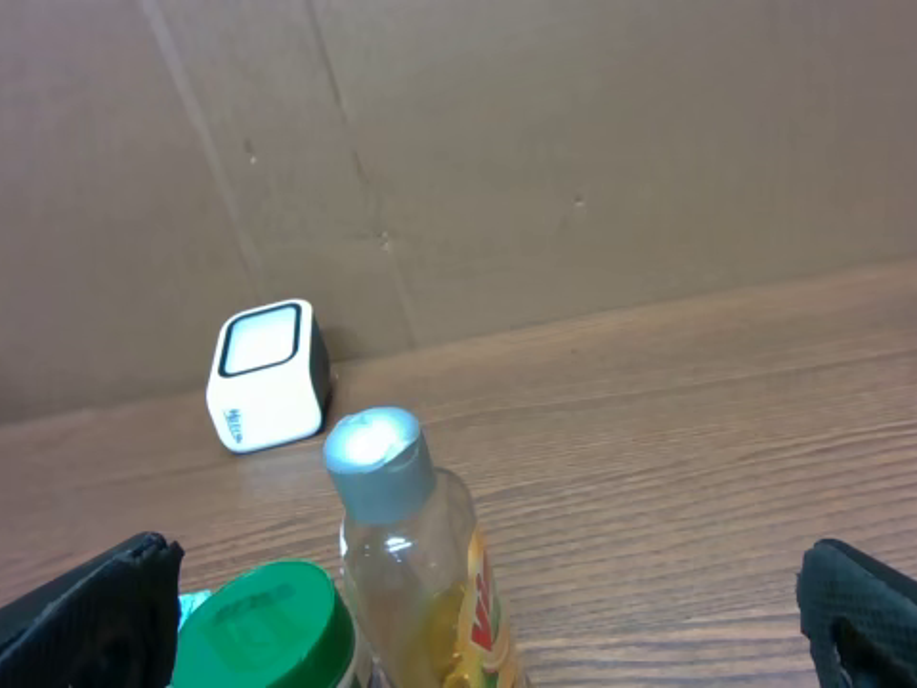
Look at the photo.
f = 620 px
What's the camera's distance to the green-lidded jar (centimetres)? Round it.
23

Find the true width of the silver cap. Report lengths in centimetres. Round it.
3

